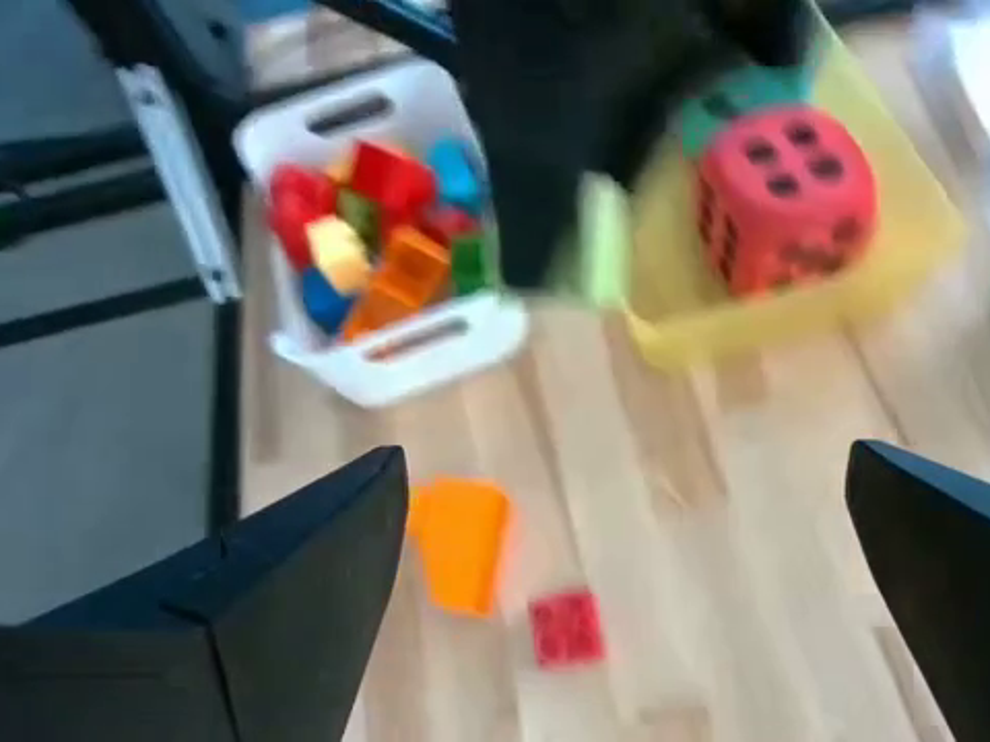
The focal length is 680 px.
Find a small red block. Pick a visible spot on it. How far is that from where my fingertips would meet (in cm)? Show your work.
Where the fingertips would meet: at (645, 483), depth ≈ 10.9 cm
Small red block: at (566, 623), depth ≈ 32.7 cm
Ahead = object depth − fingertip depth = 32.7 − 10.9 = 21.8 cm
Right of the fingertips ≈ -1.7 cm
Down from the fingertips ≈ 10.5 cm
Distance = √(ahead² + right² + down²) = √(21.8² + (-1.7)² + 10.5²) = 24.3 cm
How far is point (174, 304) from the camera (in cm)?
153.6
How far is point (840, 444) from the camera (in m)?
0.371
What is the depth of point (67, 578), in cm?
125.4
